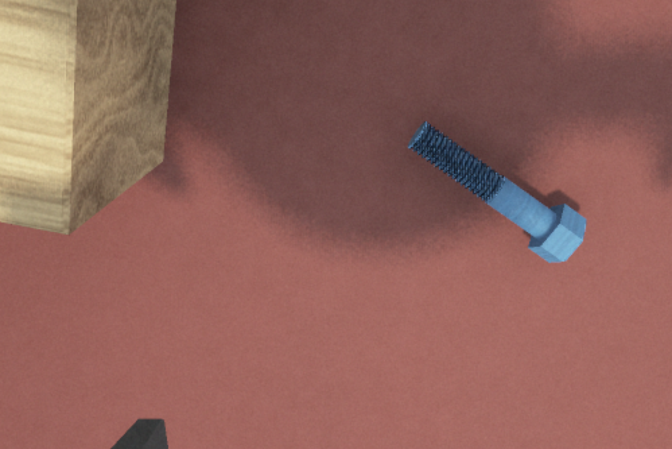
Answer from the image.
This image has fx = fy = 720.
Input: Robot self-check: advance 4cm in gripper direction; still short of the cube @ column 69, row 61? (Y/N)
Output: N.
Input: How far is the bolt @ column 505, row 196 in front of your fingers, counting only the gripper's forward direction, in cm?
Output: Around 6.5cm.
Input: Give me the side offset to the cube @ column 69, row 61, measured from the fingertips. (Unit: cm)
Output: 7.0cm left.
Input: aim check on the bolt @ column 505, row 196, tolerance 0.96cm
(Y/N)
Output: N.
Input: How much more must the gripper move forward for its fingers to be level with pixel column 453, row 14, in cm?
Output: Around 7.4cm.
